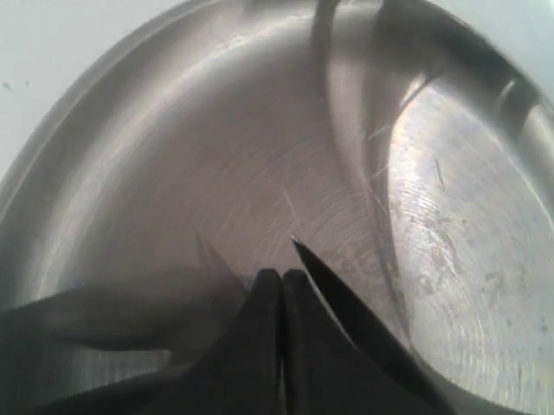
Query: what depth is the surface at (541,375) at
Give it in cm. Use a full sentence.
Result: The estimated depth of the surface at (541,375) from the camera is 16.3 cm.
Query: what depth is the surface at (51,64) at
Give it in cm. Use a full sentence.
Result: The estimated depth of the surface at (51,64) from the camera is 11.4 cm.
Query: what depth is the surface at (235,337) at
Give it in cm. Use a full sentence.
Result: The estimated depth of the surface at (235,337) from the camera is 8.2 cm.
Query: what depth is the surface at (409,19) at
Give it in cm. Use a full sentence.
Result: The estimated depth of the surface at (409,19) from the camera is 16.8 cm.
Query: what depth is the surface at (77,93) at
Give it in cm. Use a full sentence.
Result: The estimated depth of the surface at (77,93) from the camera is 11.4 cm.
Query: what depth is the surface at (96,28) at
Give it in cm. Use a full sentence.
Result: The estimated depth of the surface at (96,28) from the camera is 12.1 cm.
